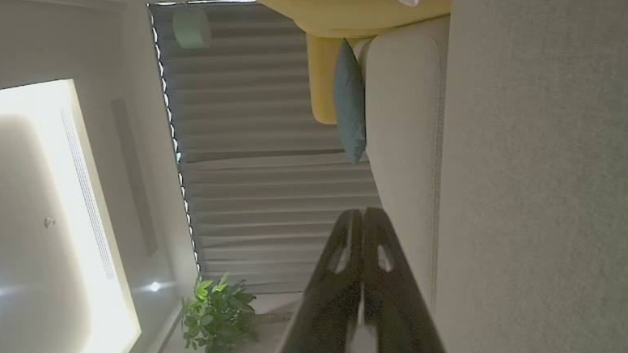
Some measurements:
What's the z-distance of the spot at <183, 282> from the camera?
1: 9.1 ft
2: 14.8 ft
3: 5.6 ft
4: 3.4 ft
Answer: 2
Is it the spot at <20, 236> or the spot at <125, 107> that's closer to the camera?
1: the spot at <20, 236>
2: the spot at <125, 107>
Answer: 1
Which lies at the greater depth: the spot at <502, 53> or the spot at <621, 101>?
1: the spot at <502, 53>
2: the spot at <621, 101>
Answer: 1
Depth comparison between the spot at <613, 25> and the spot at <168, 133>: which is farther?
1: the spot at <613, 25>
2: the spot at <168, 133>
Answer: 2
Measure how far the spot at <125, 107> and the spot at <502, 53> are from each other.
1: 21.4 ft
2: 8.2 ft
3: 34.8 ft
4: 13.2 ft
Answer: 4
